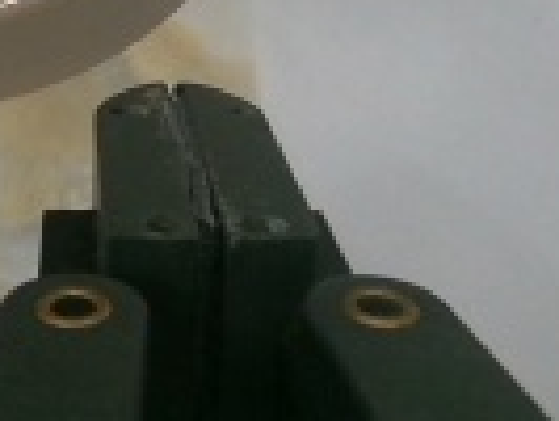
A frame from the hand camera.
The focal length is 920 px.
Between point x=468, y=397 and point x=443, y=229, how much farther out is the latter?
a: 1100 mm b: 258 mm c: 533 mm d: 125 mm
d

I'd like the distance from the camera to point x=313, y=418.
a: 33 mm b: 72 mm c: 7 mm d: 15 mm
b

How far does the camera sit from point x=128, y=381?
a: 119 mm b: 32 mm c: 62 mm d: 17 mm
c

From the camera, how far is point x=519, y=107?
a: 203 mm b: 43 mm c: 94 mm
a

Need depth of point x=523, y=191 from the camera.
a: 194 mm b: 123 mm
a

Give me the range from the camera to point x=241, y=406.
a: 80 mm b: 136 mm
a

